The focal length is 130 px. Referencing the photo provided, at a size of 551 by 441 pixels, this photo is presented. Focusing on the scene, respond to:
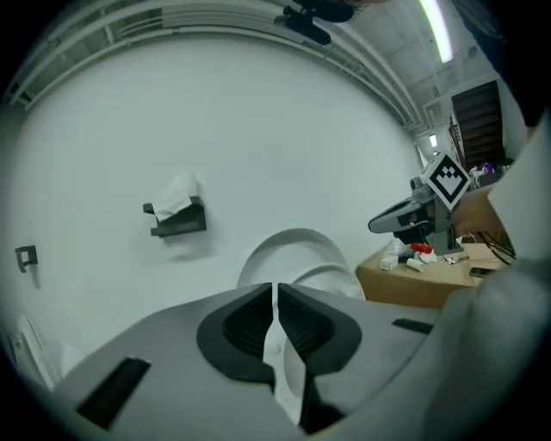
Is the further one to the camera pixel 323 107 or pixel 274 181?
pixel 323 107

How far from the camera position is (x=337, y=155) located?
67.1 centimetres

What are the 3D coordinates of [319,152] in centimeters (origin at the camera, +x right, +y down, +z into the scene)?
(23.3, -35.7, 62.1)

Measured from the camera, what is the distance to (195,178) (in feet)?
1.337

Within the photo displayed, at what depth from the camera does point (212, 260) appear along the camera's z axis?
41.6cm

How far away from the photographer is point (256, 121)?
1.640 feet

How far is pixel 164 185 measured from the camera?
1.193 feet

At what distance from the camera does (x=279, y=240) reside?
31.3 cm

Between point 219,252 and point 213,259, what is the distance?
32 mm

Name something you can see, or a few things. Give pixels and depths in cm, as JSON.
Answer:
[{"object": "small dark holder", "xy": [176, 218], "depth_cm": 32.4}, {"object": "white wall", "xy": [259, 130], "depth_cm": 50.4}]

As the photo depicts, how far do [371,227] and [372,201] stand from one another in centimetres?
77.1

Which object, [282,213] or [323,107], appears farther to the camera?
[323,107]

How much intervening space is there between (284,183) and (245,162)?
18.0cm

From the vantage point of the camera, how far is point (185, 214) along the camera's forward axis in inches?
13.56

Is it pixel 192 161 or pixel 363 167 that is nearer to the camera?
pixel 192 161

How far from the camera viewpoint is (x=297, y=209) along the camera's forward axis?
550 mm

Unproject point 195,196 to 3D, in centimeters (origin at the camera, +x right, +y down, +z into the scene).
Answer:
(-22.6, -6.7, 33.3)

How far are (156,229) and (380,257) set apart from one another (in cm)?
109.2
